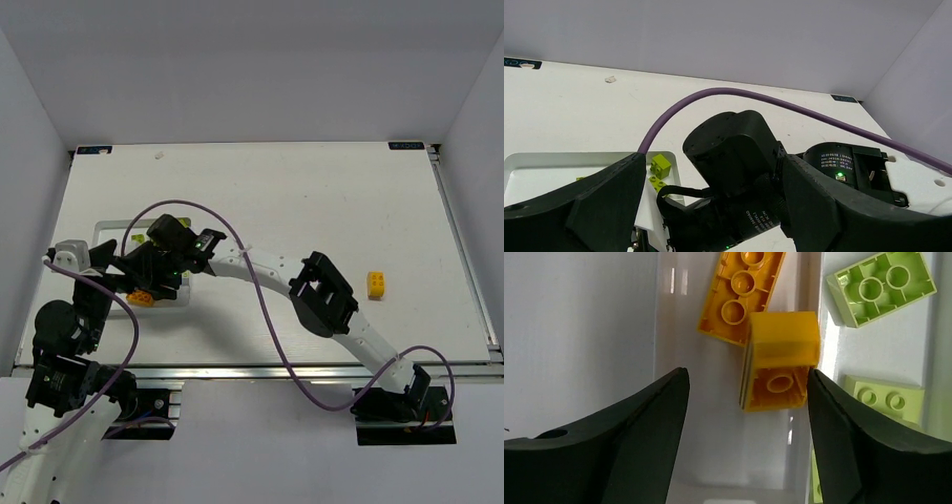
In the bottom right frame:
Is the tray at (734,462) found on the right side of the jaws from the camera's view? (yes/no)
no
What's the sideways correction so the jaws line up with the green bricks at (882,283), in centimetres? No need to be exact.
Best guess: 7 centimetres right.
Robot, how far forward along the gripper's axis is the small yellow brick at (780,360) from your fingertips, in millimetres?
Approximately 5 millimetres.
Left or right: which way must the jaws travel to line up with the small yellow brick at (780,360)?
right
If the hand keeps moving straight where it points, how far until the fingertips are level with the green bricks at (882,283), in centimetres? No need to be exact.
It's 5 centimetres.
